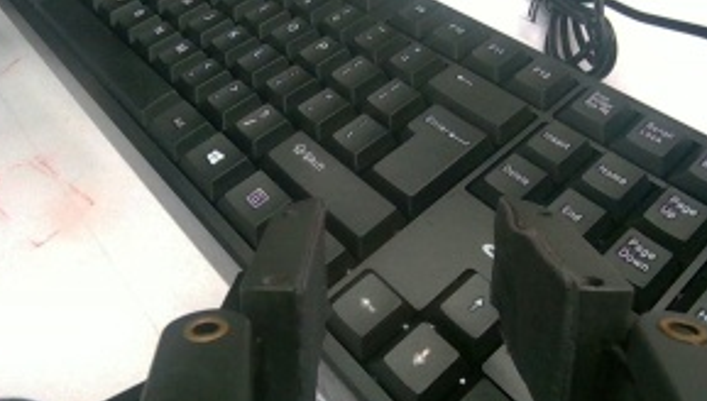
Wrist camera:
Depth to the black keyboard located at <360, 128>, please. It's about 16.9 cm away.
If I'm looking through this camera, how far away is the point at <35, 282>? It's 17.0 cm away.
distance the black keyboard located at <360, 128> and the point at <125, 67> I'd say 10.4 cm.
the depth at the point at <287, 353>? About 7.3 cm.
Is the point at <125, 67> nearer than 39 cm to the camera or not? yes
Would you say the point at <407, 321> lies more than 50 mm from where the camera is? yes
